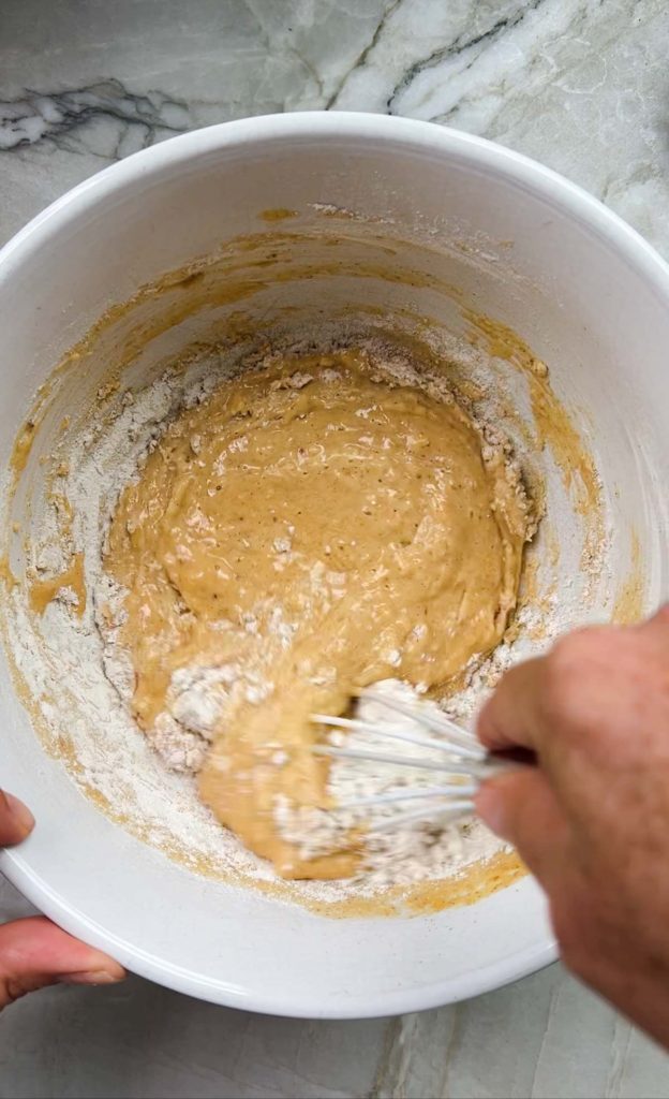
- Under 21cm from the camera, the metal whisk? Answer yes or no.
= no
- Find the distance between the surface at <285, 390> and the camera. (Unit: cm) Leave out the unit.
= 52.4
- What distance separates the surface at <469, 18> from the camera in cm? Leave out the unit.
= 49.4
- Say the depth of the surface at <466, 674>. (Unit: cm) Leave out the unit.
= 51.0
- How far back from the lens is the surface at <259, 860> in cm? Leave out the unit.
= 48.0
